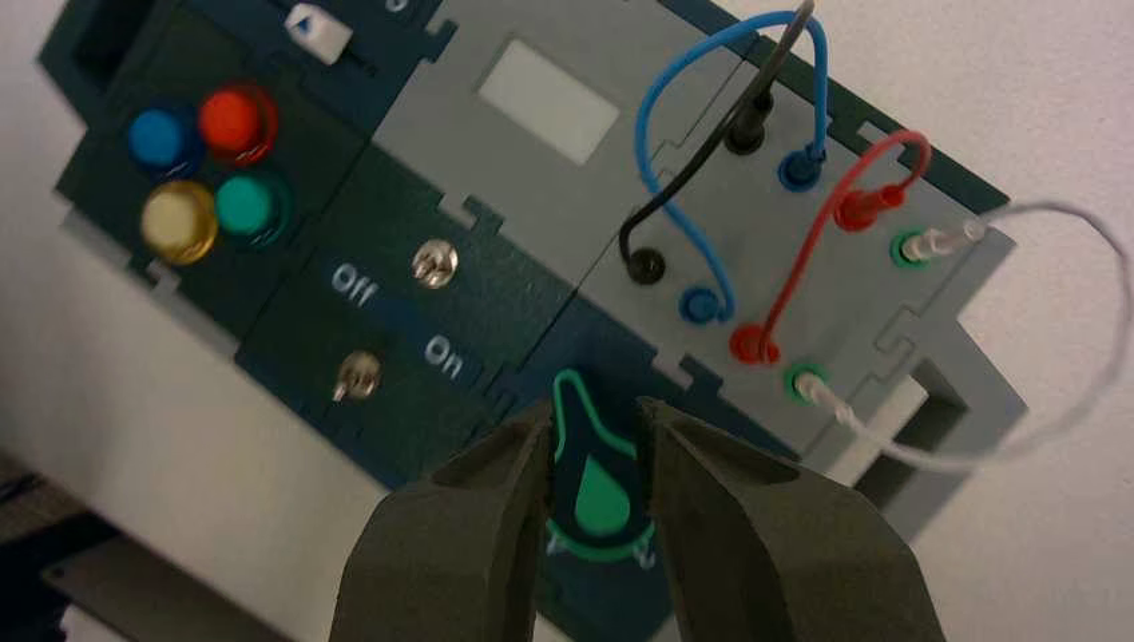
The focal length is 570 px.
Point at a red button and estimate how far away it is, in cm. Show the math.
Location: (238, 121)
Edges: (238, 86), (238, 165)
Size in the image = 165 - 86 = 79 px
Real size ≈ 3.0 cm
Depth = focal length * real size / size in the image = 570 * 3.0 / 79 = 21.6 cm
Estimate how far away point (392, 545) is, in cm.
7.1
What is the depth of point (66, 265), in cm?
34.5
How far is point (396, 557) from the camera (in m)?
0.070
